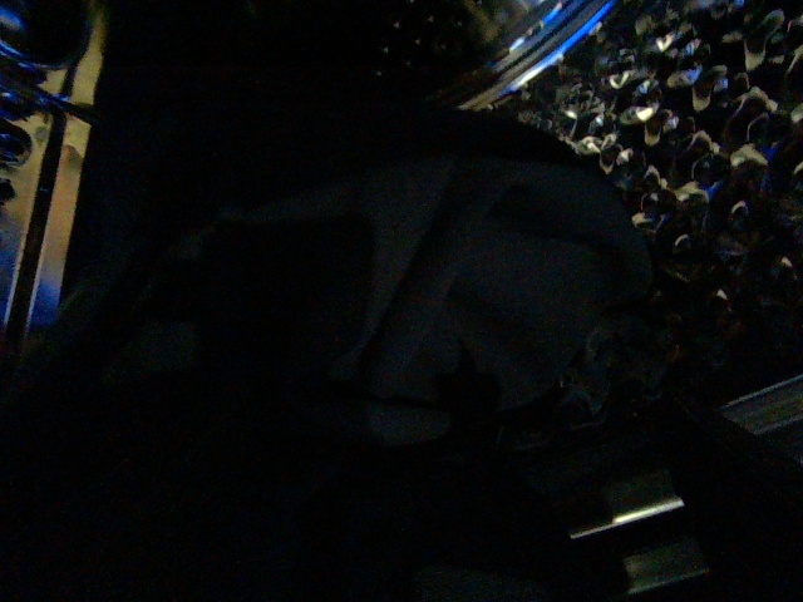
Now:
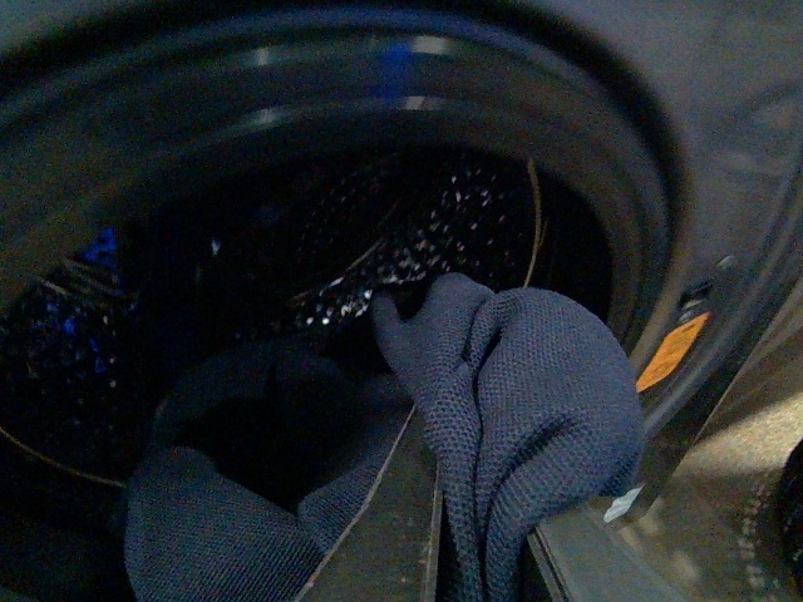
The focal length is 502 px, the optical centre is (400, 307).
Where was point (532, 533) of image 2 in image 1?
on the gripper
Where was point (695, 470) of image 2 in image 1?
out of view
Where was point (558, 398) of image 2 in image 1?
moved
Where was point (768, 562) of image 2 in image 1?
out of view
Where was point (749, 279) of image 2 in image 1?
out of view
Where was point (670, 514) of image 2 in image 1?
out of view
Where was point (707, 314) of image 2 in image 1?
out of view
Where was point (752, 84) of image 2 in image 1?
out of view
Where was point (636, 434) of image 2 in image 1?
on the gripper
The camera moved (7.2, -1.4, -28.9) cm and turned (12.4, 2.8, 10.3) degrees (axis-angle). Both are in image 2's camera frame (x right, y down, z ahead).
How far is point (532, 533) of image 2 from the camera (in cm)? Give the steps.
In image 1: it moves with the camera, so can't triangulate
Estimated depth ~ 6.2 cm
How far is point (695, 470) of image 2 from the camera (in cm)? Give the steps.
In image 1: out of view, so can't triangulate
Estimated depth ~ 69.8 cm
